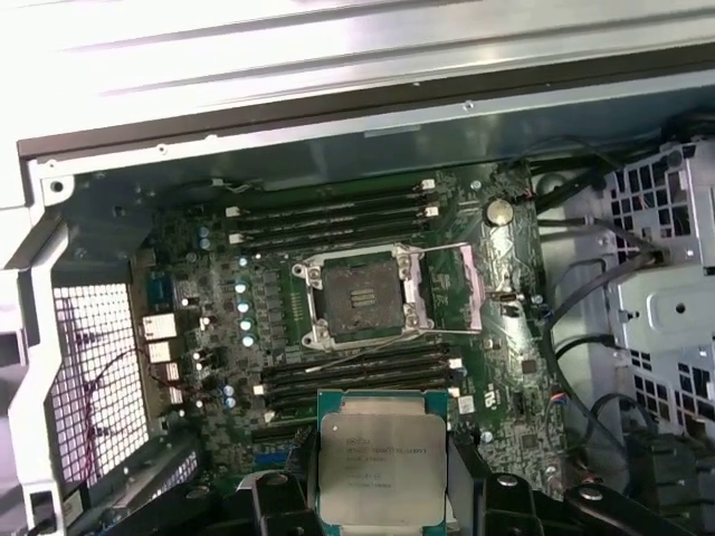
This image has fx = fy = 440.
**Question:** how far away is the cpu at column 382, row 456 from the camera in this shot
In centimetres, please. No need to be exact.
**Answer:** 15 centimetres

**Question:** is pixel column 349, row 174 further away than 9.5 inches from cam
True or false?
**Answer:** true

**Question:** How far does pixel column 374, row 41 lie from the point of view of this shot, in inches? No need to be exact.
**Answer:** 8 inches

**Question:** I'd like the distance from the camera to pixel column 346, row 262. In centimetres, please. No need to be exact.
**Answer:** 34 centimetres

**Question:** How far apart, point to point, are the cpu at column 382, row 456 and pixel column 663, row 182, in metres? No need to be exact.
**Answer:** 0.27 metres

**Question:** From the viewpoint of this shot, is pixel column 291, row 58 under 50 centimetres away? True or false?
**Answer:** true

